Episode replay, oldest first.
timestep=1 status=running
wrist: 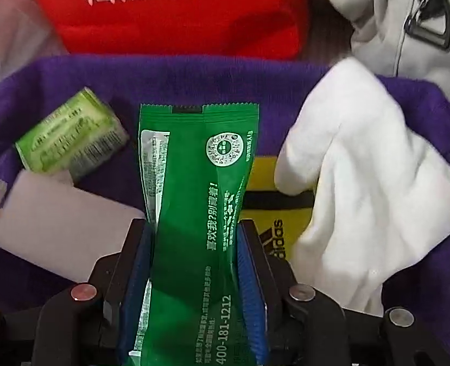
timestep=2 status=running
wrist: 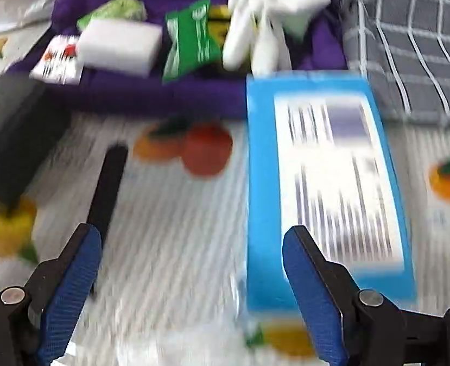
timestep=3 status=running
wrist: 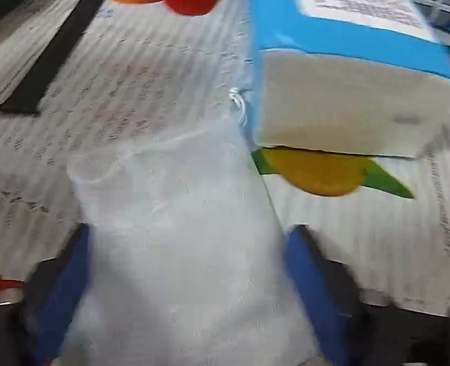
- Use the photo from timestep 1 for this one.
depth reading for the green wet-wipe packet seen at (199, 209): 12.3 cm
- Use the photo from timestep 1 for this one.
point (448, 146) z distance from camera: 16.0 cm
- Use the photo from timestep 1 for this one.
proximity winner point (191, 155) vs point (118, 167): point (191, 155)
